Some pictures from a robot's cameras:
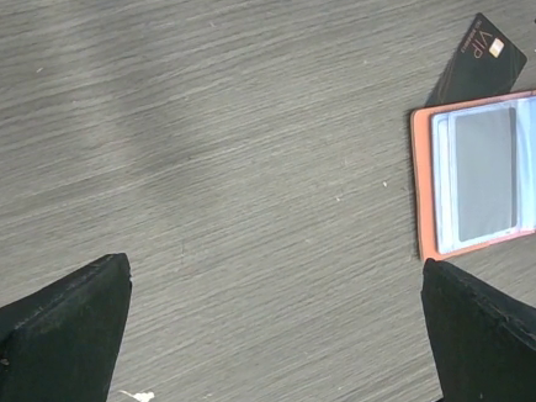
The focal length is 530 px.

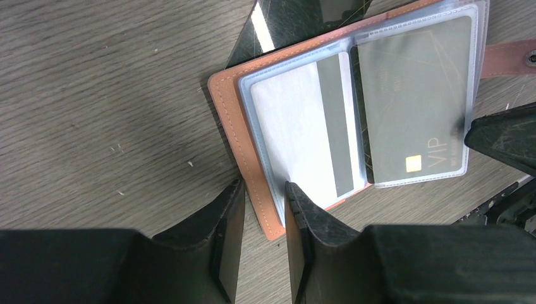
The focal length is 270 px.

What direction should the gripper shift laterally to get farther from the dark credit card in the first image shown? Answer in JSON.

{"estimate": "left"}

